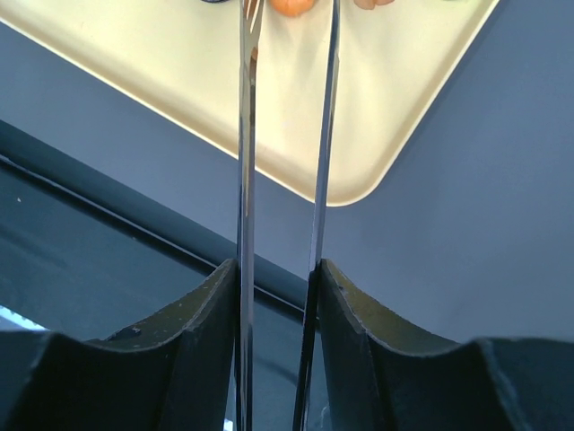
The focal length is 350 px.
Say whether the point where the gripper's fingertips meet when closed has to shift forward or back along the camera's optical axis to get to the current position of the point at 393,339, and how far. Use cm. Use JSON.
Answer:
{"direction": "back", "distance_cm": 7.9}

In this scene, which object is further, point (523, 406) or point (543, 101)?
point (543, 101)

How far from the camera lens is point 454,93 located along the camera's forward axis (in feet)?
0.711

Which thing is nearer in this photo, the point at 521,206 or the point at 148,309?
the point at 521,206

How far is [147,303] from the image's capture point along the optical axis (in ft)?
0.934

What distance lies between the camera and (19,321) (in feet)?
1.001

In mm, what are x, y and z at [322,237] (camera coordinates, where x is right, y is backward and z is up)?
(25, -253, -14)

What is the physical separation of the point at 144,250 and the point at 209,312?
208 millimetres

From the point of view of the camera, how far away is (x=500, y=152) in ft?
0.727

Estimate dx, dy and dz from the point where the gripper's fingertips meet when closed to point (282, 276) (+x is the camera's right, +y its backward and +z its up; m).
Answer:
(0.001, -0.121, -0.024)

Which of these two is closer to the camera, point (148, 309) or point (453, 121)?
point (453, 121)

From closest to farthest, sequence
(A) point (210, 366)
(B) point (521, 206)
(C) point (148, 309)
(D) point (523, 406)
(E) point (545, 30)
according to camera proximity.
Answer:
1. (D) point (523, 406)
2. (A) point (210, 366)
3. (E) point (545, 30)
4. (B) point (521, 206)
5. (C) point (148, 309)

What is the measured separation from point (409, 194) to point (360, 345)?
0.188 m

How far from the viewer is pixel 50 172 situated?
27.9cm

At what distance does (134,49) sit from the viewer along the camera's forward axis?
234 mm

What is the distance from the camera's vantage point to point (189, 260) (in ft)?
0.912

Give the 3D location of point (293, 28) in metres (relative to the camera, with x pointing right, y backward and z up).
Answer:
(0.004, -0.218, 0.118)

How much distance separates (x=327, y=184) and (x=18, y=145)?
0.245 m

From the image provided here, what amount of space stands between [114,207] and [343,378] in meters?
0.251

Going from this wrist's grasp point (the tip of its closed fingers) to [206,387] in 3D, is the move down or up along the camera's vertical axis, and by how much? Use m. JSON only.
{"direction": "down", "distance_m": 0.019}

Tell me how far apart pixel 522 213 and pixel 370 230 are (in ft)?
0.324

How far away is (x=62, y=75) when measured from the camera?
0.247 metres

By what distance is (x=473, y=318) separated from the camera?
9.99 inches

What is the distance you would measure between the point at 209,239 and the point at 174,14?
155 mm

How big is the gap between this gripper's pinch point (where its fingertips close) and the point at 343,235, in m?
0.111

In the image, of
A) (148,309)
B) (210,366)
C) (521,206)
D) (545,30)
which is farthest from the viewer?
(148,309)

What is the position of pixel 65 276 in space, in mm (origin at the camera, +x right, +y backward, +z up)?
(-183, -287, -48)
